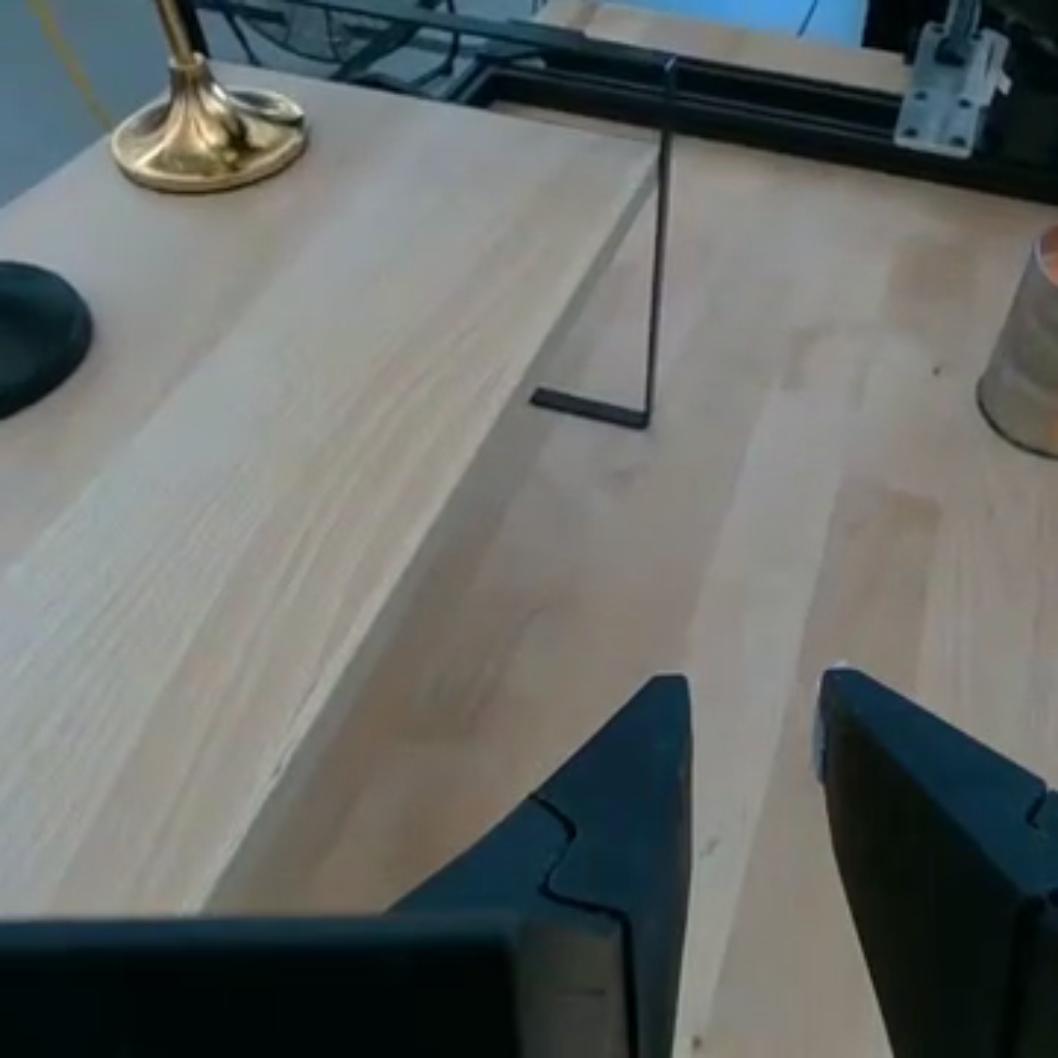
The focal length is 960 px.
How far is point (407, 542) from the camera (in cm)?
23.5
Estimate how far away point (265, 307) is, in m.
0.289
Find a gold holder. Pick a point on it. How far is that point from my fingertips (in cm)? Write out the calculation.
Where the fingertips would meet: at (748, 705), depth ≈ 11.0 cm
Gold holder: at (218, 136), depth ≈ 33.0 cm
Ahead = object depth - fingertip depth = 33.0 - 11.0 = 22.0 cm
Right of the fingertips ≈ -16.5 cm
Down from the fingertips ≈ -16.0 cm
Distance = √(ahead² + right² + down²) = √(22.0² + (-16.5)² + (-16.0)²) = 31.8 cm
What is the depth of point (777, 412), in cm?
48.2
